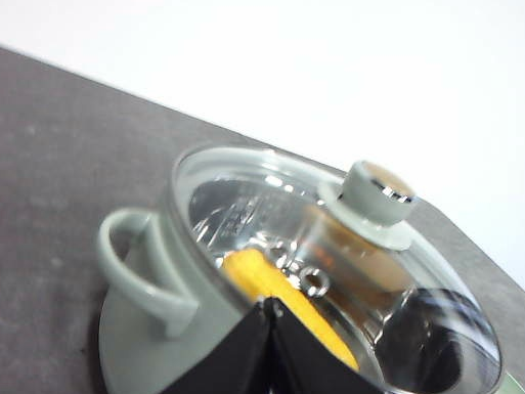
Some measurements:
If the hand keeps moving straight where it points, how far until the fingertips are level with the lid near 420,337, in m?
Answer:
0.190
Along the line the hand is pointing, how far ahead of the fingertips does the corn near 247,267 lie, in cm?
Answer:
18.7
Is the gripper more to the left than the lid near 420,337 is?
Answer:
Yes
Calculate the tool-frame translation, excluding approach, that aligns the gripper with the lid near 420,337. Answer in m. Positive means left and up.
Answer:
-0.116, -0.139
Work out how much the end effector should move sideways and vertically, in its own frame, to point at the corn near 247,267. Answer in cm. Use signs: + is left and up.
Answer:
+1.6, -7.8
